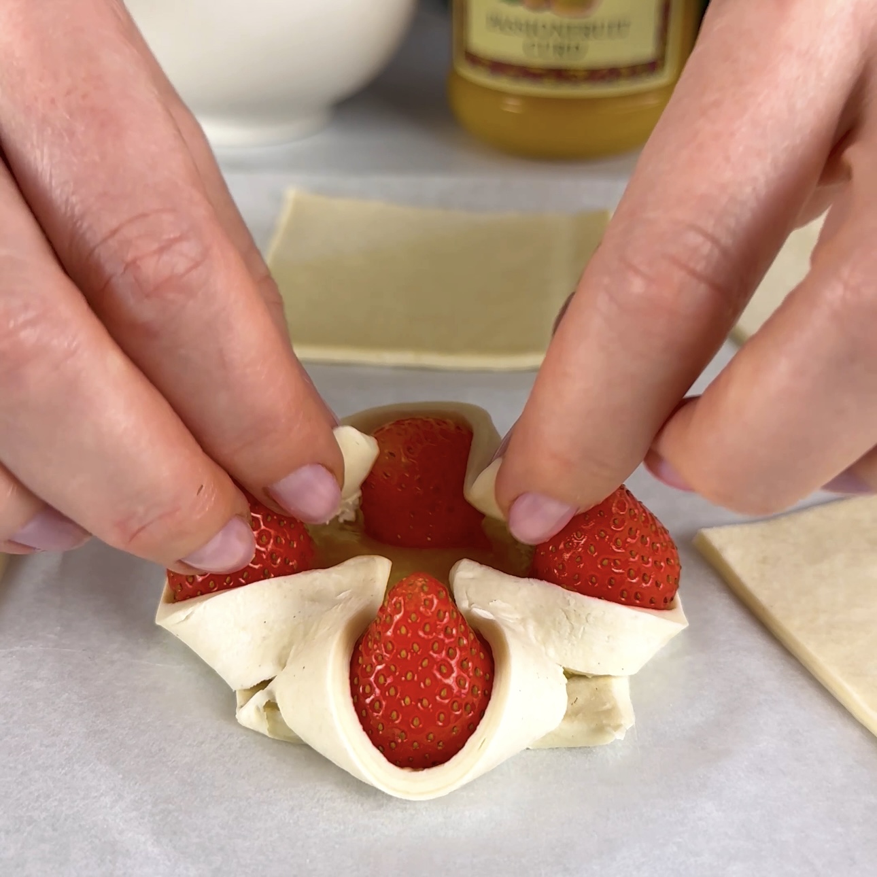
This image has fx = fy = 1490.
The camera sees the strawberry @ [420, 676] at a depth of 20 cm.
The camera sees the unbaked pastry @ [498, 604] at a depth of 22 cm.
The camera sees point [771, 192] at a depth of 18 cm.
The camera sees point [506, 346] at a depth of 30 cm.
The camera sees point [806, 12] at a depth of 18 cm.
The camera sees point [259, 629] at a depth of 22 cm.
